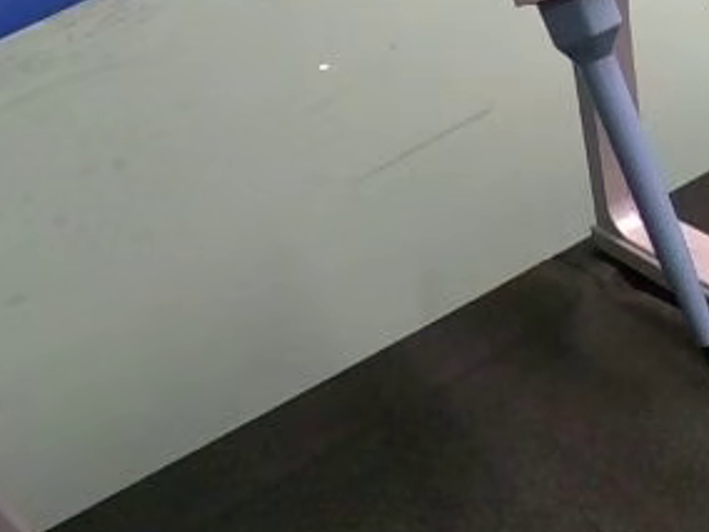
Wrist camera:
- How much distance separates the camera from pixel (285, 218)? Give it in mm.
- 747 mm
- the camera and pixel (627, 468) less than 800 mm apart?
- Yes
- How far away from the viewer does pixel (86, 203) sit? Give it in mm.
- 687 mm
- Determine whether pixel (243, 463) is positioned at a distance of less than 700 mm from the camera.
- Yes
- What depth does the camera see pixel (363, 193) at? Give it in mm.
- 762 mm
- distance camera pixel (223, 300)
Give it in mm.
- 754 mm
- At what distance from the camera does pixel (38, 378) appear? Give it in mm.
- 724 mm
